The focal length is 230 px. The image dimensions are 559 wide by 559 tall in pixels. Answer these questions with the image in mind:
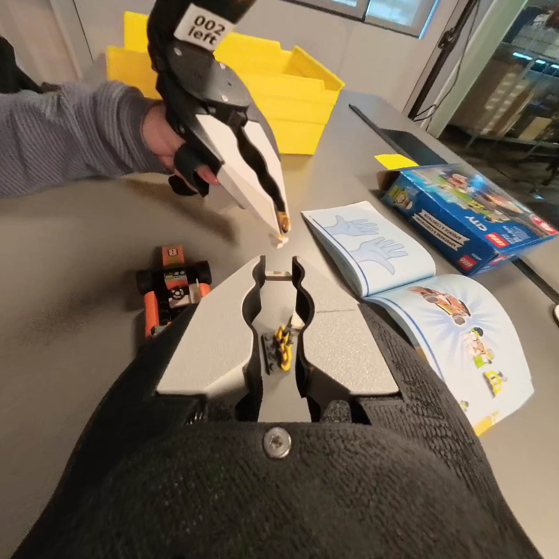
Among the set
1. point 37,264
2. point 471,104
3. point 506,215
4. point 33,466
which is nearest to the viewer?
point 33,466

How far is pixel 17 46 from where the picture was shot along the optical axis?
169.4cm

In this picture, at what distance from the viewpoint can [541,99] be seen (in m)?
2.74

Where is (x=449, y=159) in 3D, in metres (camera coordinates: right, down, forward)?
(0.371, -0.260, 0.510)

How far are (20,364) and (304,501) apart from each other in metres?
0.20

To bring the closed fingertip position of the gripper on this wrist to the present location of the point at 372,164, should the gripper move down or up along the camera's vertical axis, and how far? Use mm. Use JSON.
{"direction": "up", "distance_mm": 195}

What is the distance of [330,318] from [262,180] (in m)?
0.15

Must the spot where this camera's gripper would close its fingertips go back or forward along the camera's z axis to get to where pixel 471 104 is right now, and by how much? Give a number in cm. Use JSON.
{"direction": "forward", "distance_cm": 261.9}

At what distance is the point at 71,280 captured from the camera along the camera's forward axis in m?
0.19

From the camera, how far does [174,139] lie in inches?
8.27

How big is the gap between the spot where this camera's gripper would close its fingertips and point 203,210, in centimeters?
15.5

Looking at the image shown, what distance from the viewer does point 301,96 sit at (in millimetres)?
316

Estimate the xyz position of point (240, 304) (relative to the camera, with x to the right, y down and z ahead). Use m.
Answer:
(-0.016, 0.010, 0.095)

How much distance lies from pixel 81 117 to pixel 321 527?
322 mm

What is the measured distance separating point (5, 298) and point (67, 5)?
9.134ft

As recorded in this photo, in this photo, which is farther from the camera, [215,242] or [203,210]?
[203,210]

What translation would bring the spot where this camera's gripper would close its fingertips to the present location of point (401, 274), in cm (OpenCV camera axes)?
(12.4, 0.8, 8.6)

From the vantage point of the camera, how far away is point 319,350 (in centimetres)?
7.5

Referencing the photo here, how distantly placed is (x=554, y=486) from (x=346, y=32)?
3363mm

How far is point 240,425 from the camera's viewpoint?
53 millimetres

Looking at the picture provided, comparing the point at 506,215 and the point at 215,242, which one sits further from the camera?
the point at 506,215

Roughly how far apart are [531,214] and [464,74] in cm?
347.6

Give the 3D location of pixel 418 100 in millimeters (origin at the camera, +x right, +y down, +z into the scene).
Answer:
(455, -585, 765)

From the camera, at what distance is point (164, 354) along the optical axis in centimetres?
7.5

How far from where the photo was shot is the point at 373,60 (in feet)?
8.27

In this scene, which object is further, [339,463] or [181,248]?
[181,248]

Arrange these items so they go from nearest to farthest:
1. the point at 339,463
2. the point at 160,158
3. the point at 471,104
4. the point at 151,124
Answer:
the point at 339,463
the point at 151,124
the point at 160,158
the point at 471,104
